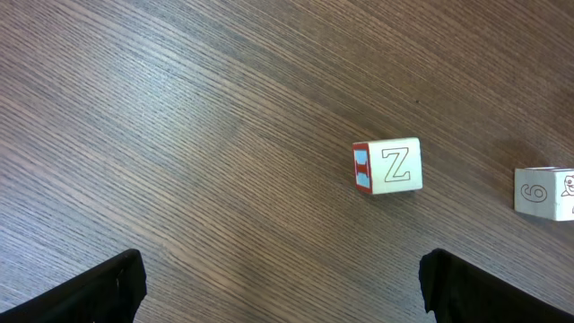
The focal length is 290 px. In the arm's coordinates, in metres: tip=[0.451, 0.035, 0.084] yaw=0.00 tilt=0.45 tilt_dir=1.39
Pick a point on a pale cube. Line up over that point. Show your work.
Pale cube: at (387, 158)
Where the gripper would land: (274, 211)
Gap right in the image ~ 0.062 m
Gap up in the image ~ 0.036 m
Image right, in the arm's axes = (cos(yaw), sin(yaw)) = (cos(0.00), sin(0.00)) = (1.000, 0.000)
Image up, in the arm's axes = (-sin(yaw), cos(yaw)) = (0.000, 1.000)
Move = gap right * image right + gap up * image up = 0.062 * (1.000, 0.000) + 0.036 * (0.000, 1.000) = (0.062, 0.036) m
New position = tip + move = (0.451, 0.035) + (0.062, 0.036) = (0.513, 0.071) m
Length of the move = sqrt(0.062**2 + 0.036**2) = 0.072 m
Lined up before the move (within 0.02 m)? 0.072 >= 0.02, so no
